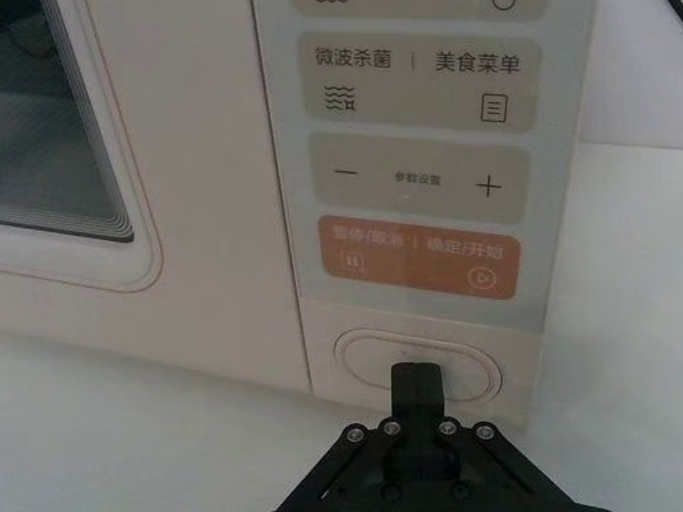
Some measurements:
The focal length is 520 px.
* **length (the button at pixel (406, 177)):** 0.058 m
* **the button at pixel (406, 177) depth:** 0.141 m
